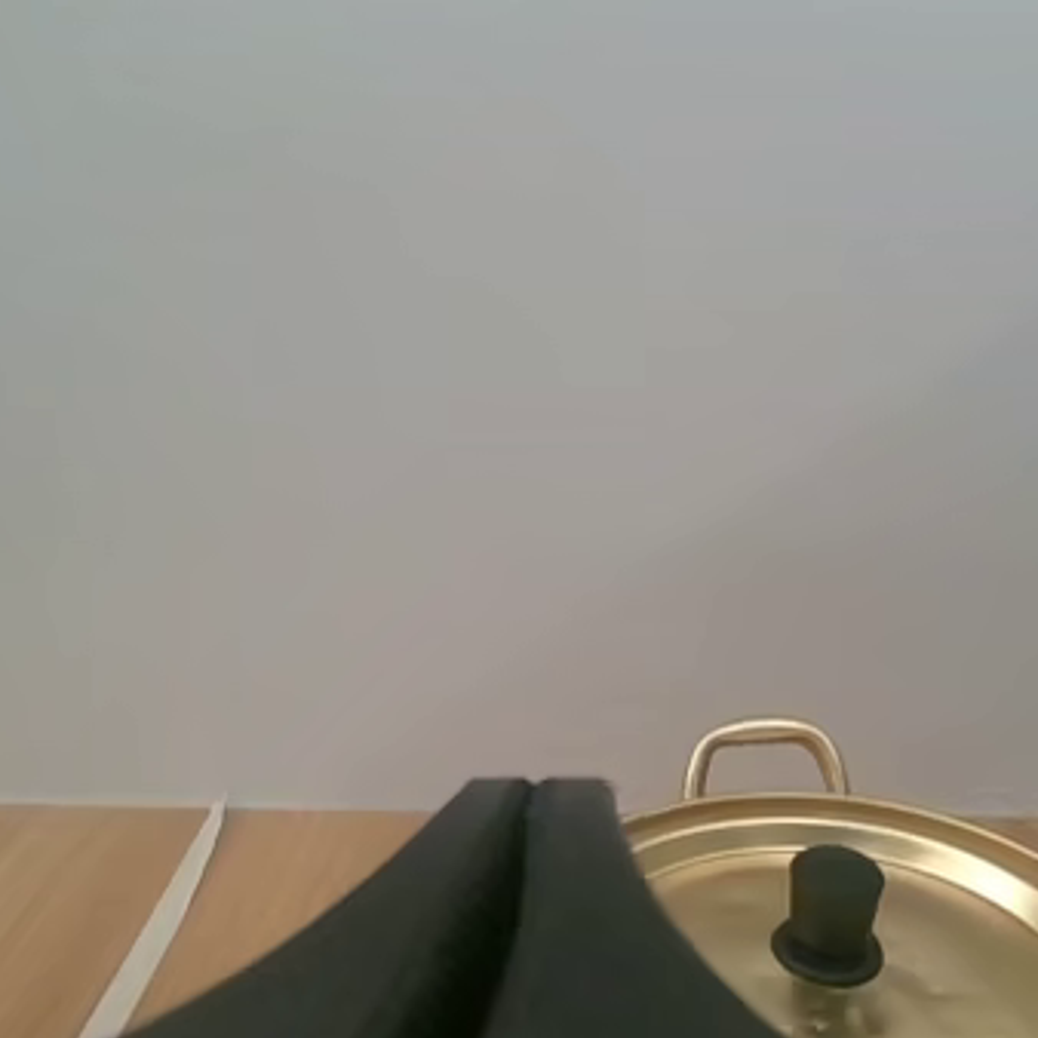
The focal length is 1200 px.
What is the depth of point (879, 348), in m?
0.459
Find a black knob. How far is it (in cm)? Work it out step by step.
Position in the image: (824, 947)
Endpoints: (827, 846), (827, 984)
Size in pixels = 984 - 846 = 138 px
True size ~ 3.2 cm
Distance = focal length * true size / size in pixels = 1200 * 3.2 / 138 = 27.8 cm
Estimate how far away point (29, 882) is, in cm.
44.7
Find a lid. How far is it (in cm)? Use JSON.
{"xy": [956, 971], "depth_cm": 29.8}
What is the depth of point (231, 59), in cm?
41.7
